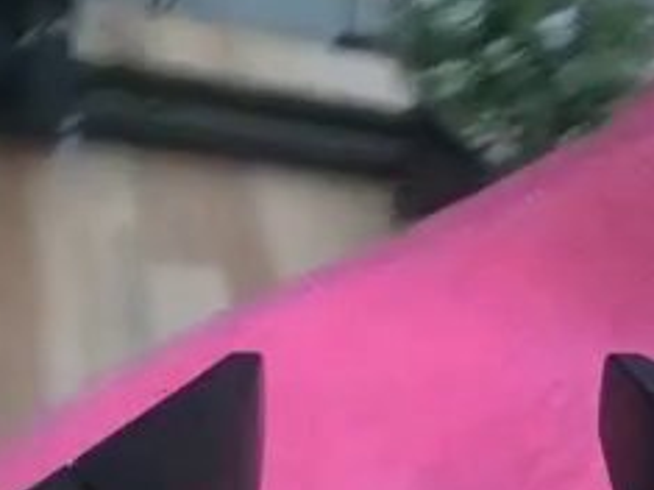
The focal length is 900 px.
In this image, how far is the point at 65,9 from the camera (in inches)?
20.60

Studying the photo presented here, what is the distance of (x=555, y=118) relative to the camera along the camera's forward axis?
50.6cm

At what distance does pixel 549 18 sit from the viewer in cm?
49.4

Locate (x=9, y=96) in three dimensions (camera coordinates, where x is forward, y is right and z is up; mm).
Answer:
(532, -185, 87)

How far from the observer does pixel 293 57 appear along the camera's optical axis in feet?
2.38

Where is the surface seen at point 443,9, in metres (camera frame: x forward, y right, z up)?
(0.509, 0.067, 0.134)

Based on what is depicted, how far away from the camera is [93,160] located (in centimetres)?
56.0

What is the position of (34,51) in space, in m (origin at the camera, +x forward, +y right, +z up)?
(0.527, -0.170, 0.113)

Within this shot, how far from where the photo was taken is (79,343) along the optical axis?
0.45 m

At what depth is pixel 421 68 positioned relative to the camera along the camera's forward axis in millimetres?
524

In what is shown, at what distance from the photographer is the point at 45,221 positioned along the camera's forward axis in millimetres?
506

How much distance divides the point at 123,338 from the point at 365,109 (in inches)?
11.84

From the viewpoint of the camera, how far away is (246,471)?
3.68 inches

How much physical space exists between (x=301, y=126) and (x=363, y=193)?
0.212ft

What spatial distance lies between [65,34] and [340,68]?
258 millimetres
